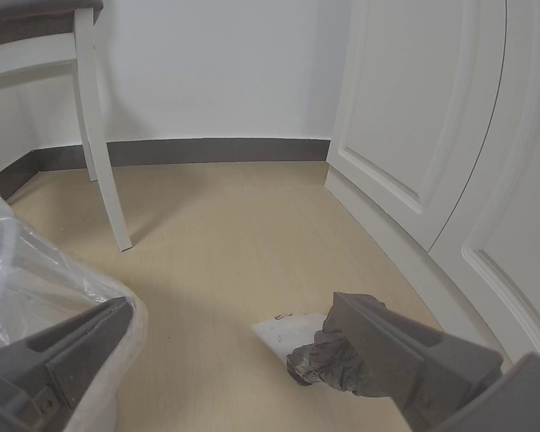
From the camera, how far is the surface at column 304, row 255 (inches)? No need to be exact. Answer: 18 inches
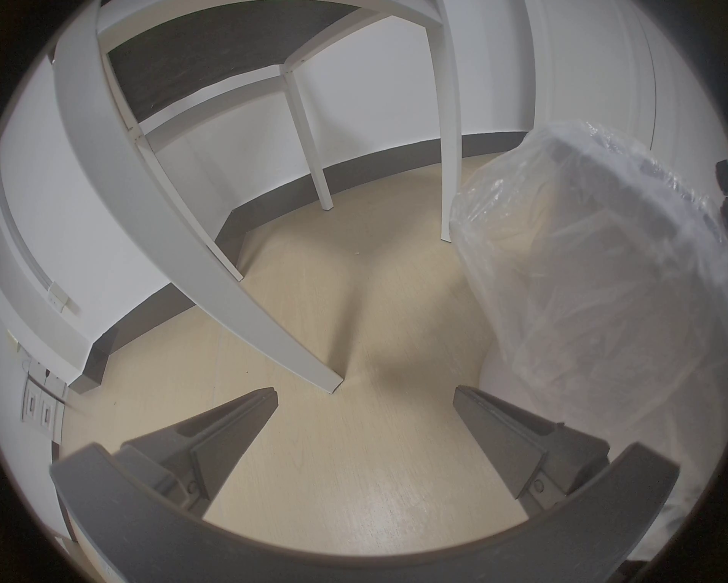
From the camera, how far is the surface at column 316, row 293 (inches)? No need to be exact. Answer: 14 inches
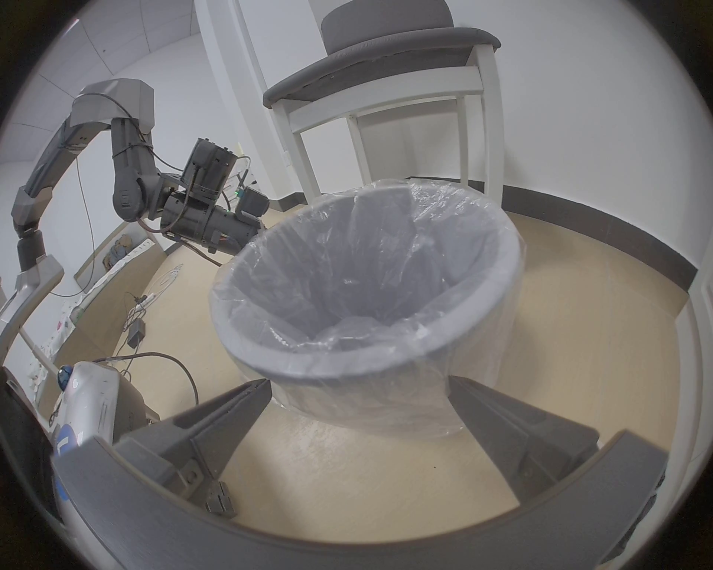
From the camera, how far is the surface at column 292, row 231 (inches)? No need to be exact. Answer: 8 inches
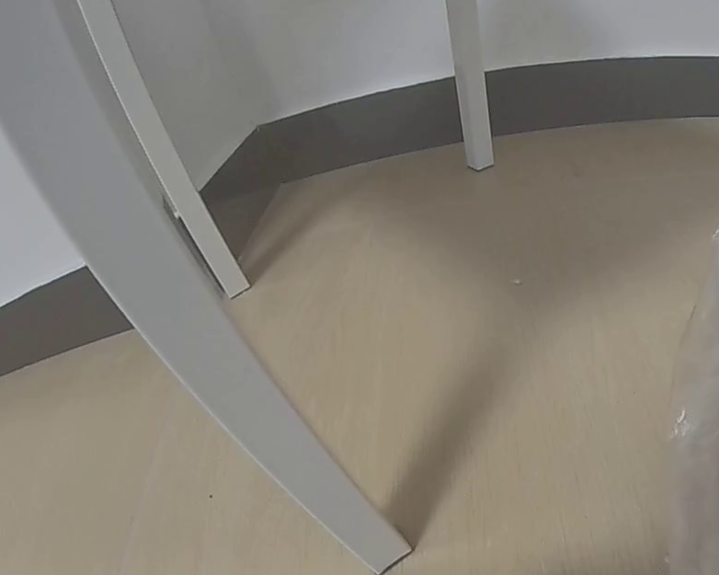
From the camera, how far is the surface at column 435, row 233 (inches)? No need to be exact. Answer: 20 inches
